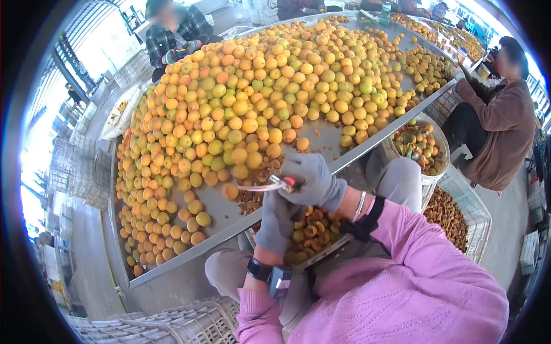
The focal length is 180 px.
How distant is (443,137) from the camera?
0.535 meters

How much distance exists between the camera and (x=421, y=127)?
0.605 m

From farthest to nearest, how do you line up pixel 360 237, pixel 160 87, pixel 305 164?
1. pixel 160 87
2. pixel 360 237
3. pixel 305 164

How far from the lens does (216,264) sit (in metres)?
0.332

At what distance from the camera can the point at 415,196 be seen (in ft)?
1.245

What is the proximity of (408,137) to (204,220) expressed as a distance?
0.767m

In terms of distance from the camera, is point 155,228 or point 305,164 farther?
point 155,228

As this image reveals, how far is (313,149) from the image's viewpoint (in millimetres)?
501

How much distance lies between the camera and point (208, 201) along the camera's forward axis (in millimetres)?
490

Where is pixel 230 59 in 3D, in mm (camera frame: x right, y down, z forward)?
(-189, -365, 456)

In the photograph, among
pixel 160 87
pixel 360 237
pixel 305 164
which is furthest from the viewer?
pixel 160 87

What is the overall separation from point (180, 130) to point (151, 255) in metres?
0.412

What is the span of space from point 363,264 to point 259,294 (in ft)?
0.846

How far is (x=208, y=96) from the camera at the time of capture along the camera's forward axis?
0.512m

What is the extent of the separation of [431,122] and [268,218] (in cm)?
79.3

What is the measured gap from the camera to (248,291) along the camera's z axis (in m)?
0.282

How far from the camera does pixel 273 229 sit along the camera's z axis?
0.296 meters

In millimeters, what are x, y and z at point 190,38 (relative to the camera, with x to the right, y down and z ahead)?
(-654, -888, 758)

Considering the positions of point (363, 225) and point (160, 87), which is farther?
point (160, 87)

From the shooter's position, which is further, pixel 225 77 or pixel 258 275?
pixel 225 77

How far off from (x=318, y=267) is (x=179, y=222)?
47.8cm

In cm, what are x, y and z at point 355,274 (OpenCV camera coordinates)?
(15.4, 23.8, 34.4)

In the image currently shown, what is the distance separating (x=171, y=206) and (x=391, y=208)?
586mm
